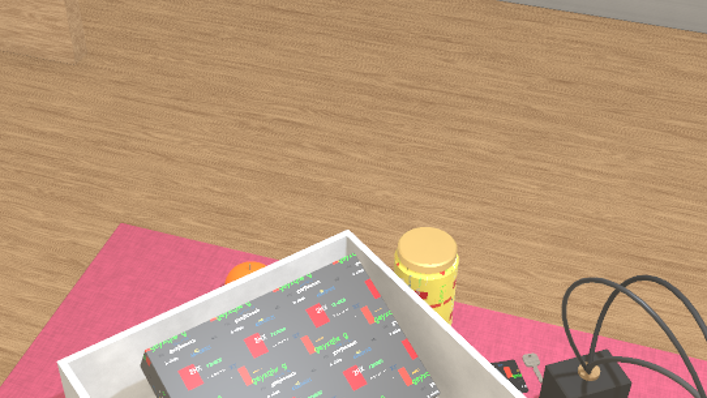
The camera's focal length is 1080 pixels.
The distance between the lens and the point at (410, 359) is four feet.
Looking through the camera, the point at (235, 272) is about five feet away.
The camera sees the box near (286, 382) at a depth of four feet.
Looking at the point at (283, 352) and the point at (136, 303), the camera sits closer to the point at (283, 352).
